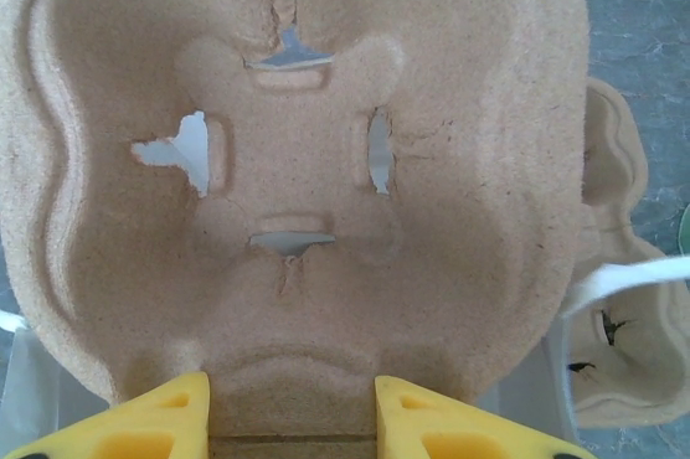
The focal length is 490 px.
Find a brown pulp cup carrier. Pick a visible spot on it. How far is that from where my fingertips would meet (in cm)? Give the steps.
Where the fingertips would meet: at (299, 400), depth ~ 9.3 cm
Brown pulp cup carrier: at (293, 173), depth ~ 11.9 cm
Forward = object depth - fingertip depth = 11.9 - 9.3 = 2.6 cm
Right of the fingertips ~ -0.1 cm
Down from the fingertips ~ -4.6 cm
Straight-line distance = sqrt(forward**2 + right**2 + down**2) = sqrt(2.6**2 + (-0.1)**2 + (-4.6)**2) = 5.3 cm
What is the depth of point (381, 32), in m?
0.10
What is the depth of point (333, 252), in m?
0.12
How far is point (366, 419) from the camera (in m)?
0.09
